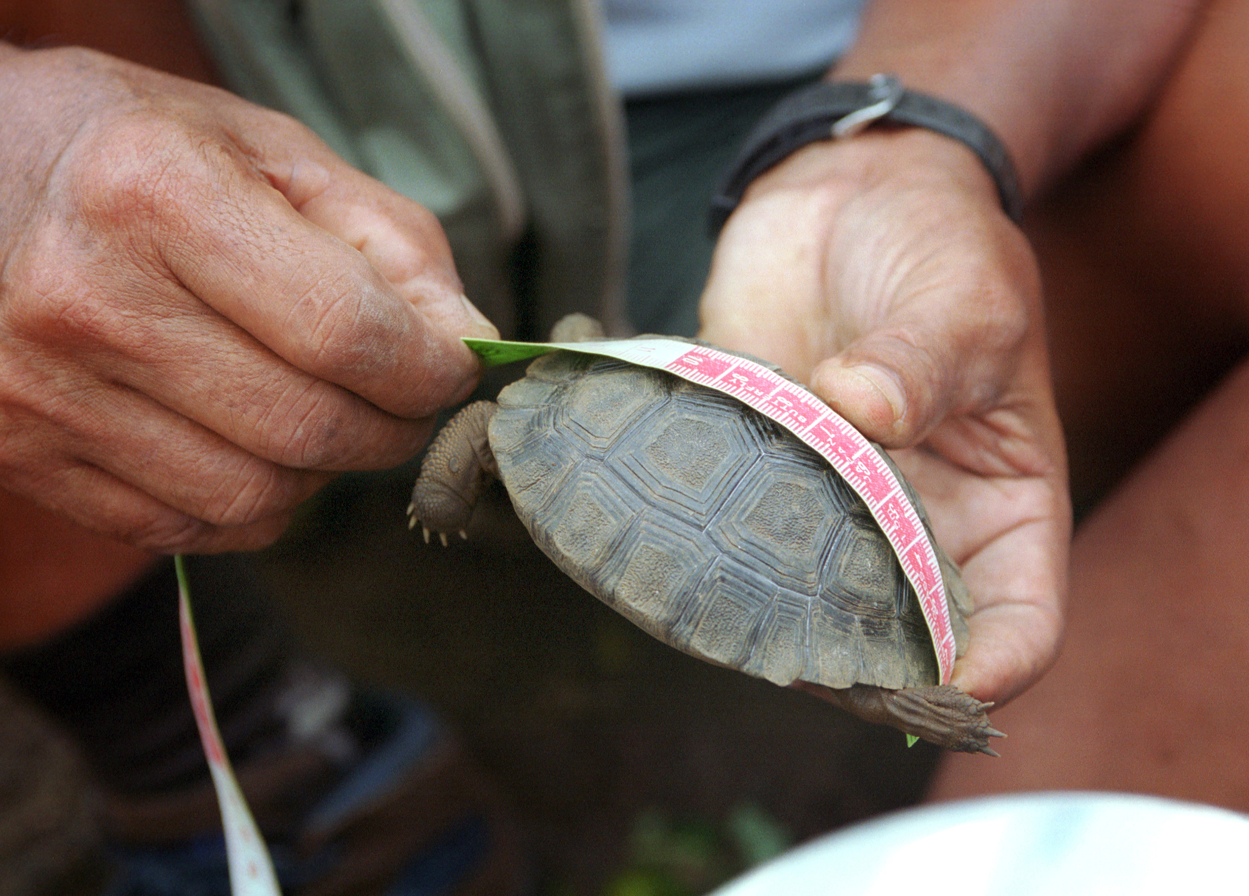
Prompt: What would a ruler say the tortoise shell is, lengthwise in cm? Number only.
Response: 9.4

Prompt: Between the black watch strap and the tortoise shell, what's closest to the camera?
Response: tortoise shell

